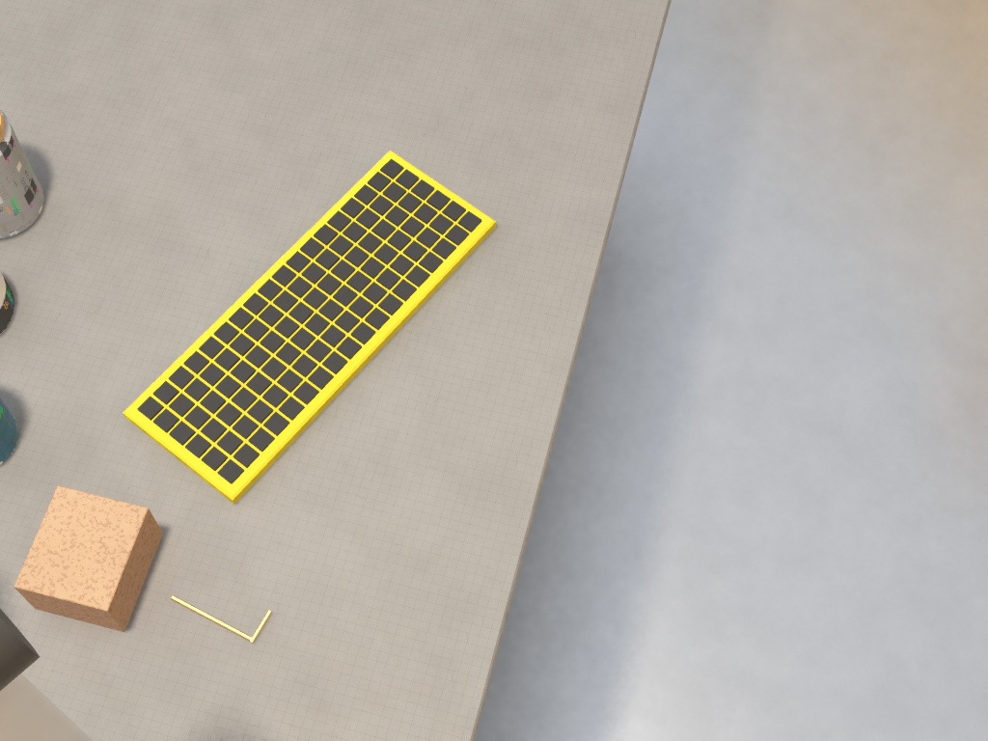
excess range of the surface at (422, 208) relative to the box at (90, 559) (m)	0.2
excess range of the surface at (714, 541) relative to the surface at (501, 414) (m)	0.6
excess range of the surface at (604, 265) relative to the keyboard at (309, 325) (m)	0.8
